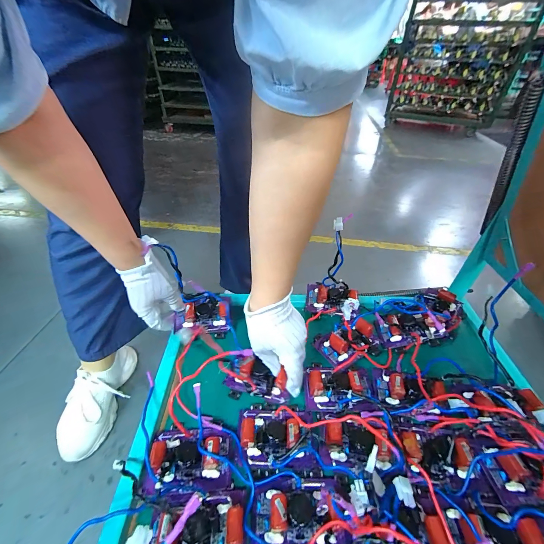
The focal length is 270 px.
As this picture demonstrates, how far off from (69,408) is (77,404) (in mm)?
22

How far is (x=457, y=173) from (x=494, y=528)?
6.531ft

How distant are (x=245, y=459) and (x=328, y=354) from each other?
18.7 cm

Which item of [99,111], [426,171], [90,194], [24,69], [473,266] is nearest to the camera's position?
[24,69]

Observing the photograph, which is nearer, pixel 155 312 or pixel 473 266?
pixel 155 312

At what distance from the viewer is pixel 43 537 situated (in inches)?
16.99

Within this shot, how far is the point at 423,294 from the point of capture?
0.54m

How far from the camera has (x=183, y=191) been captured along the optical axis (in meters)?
1.47

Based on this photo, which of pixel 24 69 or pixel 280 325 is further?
pixel 280 325

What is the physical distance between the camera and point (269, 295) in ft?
1.10

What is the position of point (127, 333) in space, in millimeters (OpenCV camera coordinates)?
(-306, 131, 575)

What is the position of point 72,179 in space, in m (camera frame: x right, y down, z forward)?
(-0.233, -0.107, 0.316)

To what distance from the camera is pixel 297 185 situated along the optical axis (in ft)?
0.83

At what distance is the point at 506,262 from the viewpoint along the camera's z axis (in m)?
0.42

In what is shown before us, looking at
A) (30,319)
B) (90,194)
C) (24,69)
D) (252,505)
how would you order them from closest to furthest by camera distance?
(24,69) → (252,505) → (90,194) → (30,319)

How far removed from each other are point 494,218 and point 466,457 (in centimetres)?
35.1

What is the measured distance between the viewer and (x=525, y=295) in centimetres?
39.9

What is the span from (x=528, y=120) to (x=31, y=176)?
0.60 meters

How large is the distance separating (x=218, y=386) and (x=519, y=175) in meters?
0.52

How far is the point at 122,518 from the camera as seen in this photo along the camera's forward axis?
0.910ft

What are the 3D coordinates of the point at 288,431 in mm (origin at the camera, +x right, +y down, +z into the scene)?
(20, 194, 330)

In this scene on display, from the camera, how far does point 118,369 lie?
59.9 cm

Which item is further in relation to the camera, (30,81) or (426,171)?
(426,171)
